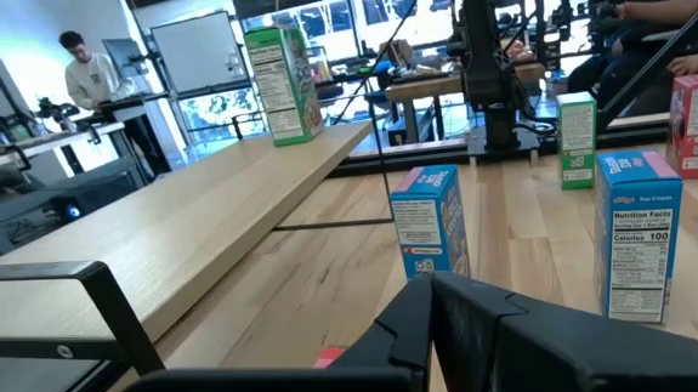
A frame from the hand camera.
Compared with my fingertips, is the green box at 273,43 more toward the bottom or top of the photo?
top
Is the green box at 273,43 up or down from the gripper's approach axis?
up
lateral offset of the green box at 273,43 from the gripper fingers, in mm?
left 136 mm
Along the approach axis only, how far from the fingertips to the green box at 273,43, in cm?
35 cm
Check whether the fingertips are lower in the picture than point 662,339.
no
